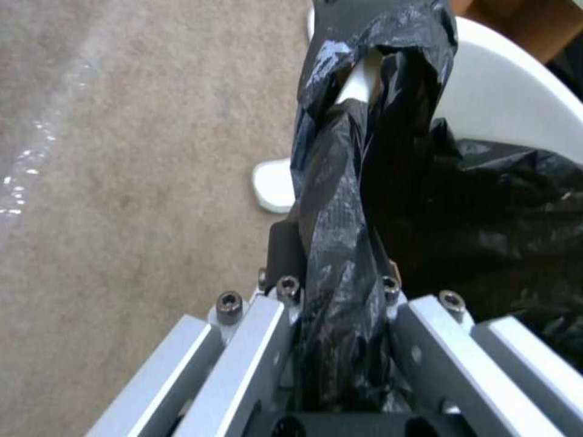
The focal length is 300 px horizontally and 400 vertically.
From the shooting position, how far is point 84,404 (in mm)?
365

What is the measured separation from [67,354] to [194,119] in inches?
13.45

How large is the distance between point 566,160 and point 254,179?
0.439 m

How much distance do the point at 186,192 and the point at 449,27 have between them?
457 mm

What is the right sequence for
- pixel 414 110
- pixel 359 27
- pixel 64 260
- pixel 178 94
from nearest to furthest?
pixel 359 27 → pixel 414 110 → pixel 64 260 → pixel 178 94

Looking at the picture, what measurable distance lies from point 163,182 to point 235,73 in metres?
0.253

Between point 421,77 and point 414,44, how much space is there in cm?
1.8

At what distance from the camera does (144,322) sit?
42.0cm

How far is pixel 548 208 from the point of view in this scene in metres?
0.179

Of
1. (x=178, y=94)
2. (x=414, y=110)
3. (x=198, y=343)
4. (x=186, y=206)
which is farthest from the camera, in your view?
(x=178, y=94)

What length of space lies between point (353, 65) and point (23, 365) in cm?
45.7

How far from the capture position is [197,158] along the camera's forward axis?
53.6cm

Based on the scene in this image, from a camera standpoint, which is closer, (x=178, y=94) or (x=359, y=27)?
(x=359, y=27)

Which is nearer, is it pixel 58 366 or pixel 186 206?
pixel 58 366

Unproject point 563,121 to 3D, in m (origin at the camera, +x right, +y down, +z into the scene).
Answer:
(0.159, -0.042, 0.173)

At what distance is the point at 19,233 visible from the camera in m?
0.393

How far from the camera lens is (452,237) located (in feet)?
0.651

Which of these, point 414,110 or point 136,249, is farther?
point 136,249

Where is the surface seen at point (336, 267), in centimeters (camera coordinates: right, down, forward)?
(1.4, 1.2, 9.3)

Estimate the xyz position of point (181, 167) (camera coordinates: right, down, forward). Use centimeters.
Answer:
(-19.2, -6.5, 51.7)

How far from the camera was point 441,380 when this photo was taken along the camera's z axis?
3.02 inches

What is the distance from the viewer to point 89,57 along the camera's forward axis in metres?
0.512

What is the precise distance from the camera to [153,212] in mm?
474
